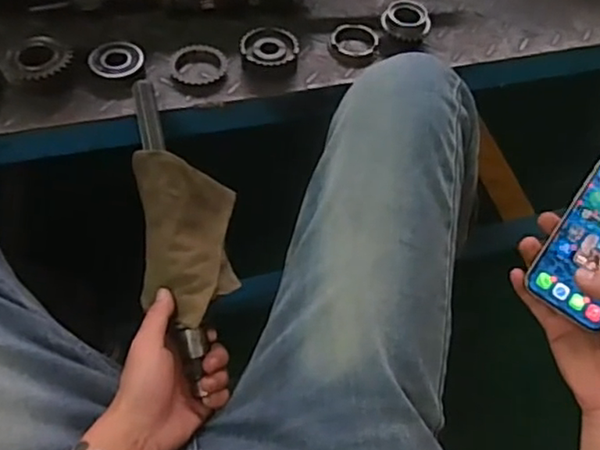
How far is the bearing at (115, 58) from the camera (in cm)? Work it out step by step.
Opposite edges: (86, 62), (145, 62)
Real size ≈ 5.7 cm
Apparent size = 145 − 86 = 59 px
Focal length ≈ 610 px
Depth = focal length × real size / apparent size = 610 × 5.7 / 59 = 58.9 cm
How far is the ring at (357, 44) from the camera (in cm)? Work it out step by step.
Opposite edges: (328, 44), (379, 44)
Real size ≈ 5.3 cm
Apparent size = 379 − 328 = 51 px
Depth = focal length × real size / apparent size = 610 × 5.3 / 51 = 63.4 cm
